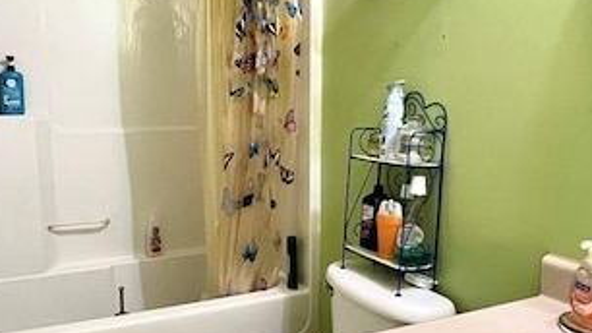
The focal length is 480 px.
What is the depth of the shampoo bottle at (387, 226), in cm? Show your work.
Endpoints: (389, 198), (389, 261)
Physical size ≈ 18.1 cm
Apparent size = 261 - 198 = 63 px
Depth = focal length * physical size / apparent size = 480 * 18.1 / 63 = 137.9 cm
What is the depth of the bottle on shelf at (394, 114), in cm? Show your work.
Endpoints: (396, 80), (389, 158)
Physical size ≈ 22.5 cm
Apparent size = sqrt((396 - 389)^2 + (158 - 80)^2) = 78 px
Depth = focal length * physical size / apparent size = 480 * 22.5 / 78 = 138.5 cm
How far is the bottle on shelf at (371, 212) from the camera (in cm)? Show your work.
Endpoints: (376, 181), (365, 249)
Physical size ≈ 20.8 cm
Apparent size = sqrt((376 - 365)^2 + (249 - 181)^2) = 69 px
Depth = focal length * physical size / apparent size = 480 * 20.8 / 69 = 144.7 cm
